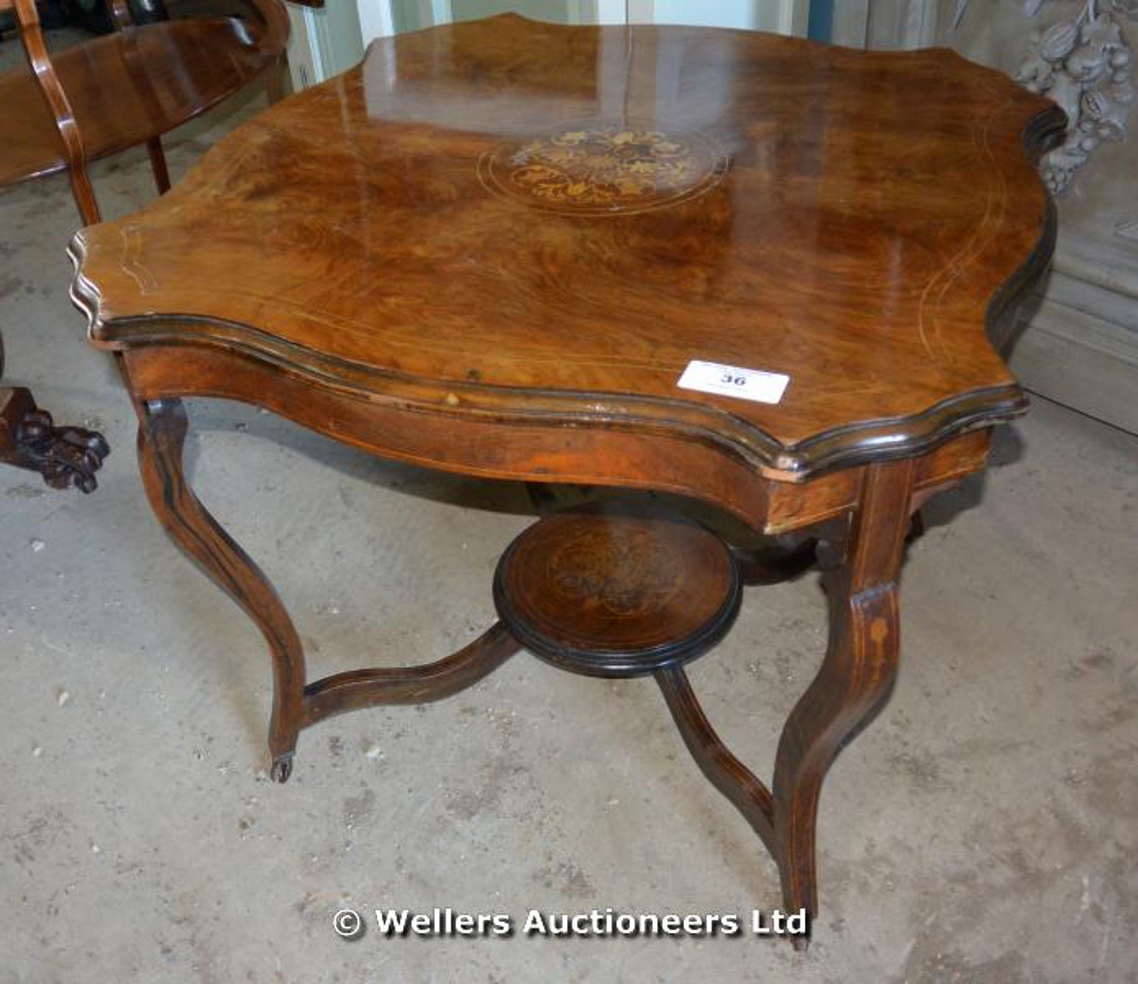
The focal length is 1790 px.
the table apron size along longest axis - 78 cm
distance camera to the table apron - 161 cm
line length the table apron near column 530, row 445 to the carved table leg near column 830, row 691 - 38 cm
